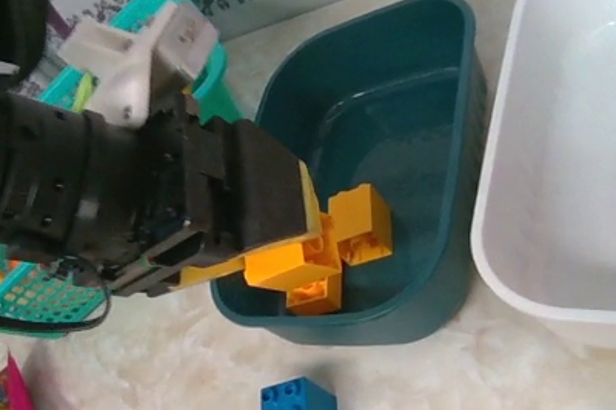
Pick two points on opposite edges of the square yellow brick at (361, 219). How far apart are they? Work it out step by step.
Actual size: about 4.8 cm
Edge pixels: (353, 189), (372, 259)
Size in pixels = sqrt((372 - 353)^2 + (259 - 189)^2) = 73 px
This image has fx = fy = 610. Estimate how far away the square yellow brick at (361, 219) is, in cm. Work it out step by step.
Depth = focal length * actual size / size in pixels = 610 * 4.8 / 73 = 40.1 cm
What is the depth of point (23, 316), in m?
0.549
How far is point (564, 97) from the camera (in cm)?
37.1
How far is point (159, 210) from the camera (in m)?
0.233
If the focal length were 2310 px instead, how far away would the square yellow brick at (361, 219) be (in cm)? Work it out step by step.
Depth = focal length * actual size / size in pixels = 2310 * 4.8 / 73 = 151.9 cm
